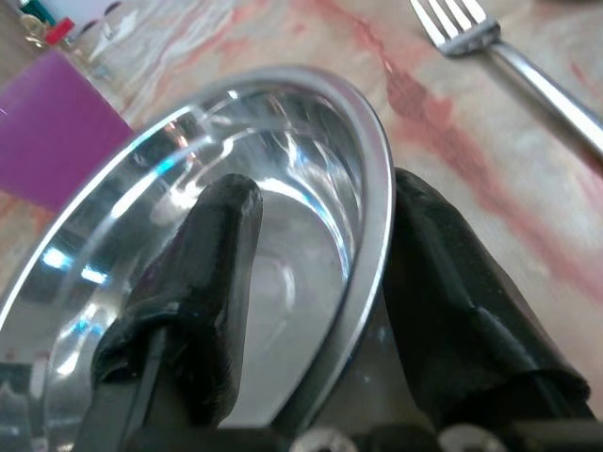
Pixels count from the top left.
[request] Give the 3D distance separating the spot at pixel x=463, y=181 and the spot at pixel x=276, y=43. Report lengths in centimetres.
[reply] Around 18.4 centimetres, point to point.
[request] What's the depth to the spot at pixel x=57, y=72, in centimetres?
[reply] It's roughly 18.0 centimetres from the lens.
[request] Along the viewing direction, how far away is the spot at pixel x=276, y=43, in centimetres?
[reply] Roughly 24.9 centimetres.
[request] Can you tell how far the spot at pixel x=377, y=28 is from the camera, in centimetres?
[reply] The depth is 19.3 centimetres.
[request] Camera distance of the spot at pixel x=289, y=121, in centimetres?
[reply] That's 14.0 centimetres.
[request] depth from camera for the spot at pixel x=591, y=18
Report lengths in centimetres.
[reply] It's about 12.6 centimetres away.
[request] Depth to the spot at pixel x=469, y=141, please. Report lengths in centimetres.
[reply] The camera is 12.1 centimetres from the spot at pixel x=469, y=141.
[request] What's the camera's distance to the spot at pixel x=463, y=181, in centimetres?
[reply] That's 11.2 centimetres.
